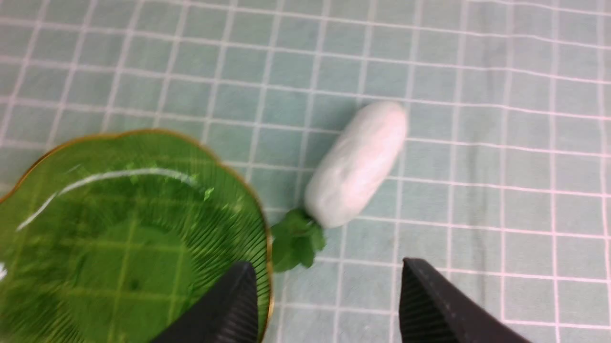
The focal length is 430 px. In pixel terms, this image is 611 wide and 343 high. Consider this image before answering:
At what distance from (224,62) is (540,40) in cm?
31.7

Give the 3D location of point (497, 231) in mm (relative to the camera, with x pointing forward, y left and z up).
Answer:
(391, -164, -47)

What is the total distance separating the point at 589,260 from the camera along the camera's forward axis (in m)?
0.385

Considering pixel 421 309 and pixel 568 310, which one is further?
pixel 568 310

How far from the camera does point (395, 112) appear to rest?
0.367 m

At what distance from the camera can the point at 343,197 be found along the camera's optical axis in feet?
1.121

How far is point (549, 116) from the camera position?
0.418m

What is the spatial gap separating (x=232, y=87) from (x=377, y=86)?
0.142 meters

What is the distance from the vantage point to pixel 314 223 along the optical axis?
0.359 meters

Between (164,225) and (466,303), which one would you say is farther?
(164,225)

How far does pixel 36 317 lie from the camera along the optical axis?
0.339 meters

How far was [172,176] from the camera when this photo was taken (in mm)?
375

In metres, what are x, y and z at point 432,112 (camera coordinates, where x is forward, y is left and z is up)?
(0.418, -0.114, 0.065)

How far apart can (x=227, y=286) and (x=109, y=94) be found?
0.380 meters

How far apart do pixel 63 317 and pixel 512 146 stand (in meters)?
0.415

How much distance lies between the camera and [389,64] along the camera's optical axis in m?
0.430

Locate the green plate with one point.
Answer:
[119,214]
